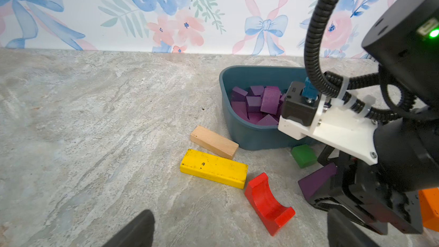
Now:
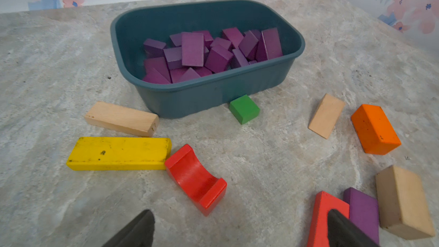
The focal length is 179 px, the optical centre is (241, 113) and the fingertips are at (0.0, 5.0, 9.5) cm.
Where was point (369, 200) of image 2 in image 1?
out of view
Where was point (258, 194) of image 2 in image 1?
[315, 232]
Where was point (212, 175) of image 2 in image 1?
[280, 204]
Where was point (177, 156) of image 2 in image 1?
[257, 180]
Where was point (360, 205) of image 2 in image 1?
out of view
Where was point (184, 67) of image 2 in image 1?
[260, 112]
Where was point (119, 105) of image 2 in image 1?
[213, 131]
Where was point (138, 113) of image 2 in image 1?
[226, 140]
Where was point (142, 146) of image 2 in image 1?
[229, 166]
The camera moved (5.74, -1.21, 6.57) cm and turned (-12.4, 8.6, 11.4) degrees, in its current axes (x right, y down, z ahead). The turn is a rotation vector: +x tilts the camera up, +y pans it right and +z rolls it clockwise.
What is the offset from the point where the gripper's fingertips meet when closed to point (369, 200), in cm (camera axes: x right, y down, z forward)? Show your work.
Match in image 1: out of view, so can't triangulate
Depth by eye ~ 18.6 cm
Right of the camera ~ 13.3 cm
Down from the camera ~ 8.4 cm
From the fingertips = (right, down, depth) - fingertips = (13.3, 8.4, 18.6) - (0.0, 5.0, 9.5) = (13.3, 3.4, 9.1) cm
If I closed now, would that point be between the fingertips? no
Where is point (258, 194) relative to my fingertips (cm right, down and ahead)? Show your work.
Match in image 1: (315, 232)
Lens distortion: small
Corrected for the turn = (315, 232) rotated by (12.4, -8.6, -11.4) degrees = (295, 167)
Shift in x = 295 - 258 = 37 px
Pixels from centre = 295 - 241 = 54 px
Depth = (focal length * move right - pixels from centre * move ahead) / shift = (179 * 5.74 - 54 * 6.57) / 37 = (1027.46 - 354.78) / 37 = 672.68 / 37 = 18.2 cm
Right of the camera ~ 1.7 cm
Down from the camera ~ 7.7 cm
From the fingertips = (right, down, depth) - fingertips = (1.7, 7.7, 18.2) - (0.0, 5.0, 9.5) = (1.7, 2.7, 8.7) cm
If I closed now, would that point be between the fingertips? no
